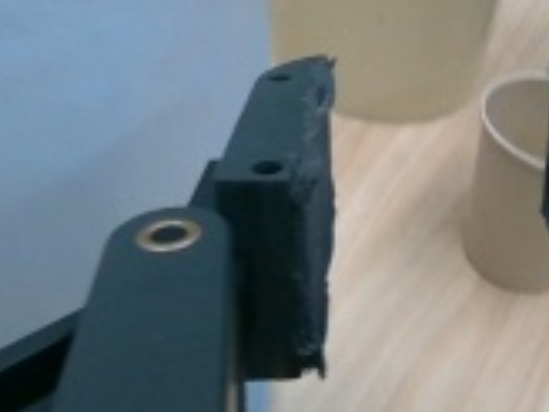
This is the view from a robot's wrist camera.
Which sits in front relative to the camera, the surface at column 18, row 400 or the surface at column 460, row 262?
surface at column 18, row 400

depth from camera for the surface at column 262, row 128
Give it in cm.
9.3

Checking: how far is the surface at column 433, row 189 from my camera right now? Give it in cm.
39.0

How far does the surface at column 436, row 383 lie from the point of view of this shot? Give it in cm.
30.0

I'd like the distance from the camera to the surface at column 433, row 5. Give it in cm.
36.3

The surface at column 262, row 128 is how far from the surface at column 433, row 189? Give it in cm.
31.0

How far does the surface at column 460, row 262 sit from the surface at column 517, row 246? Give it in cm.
4.1

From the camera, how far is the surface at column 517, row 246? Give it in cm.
31.4

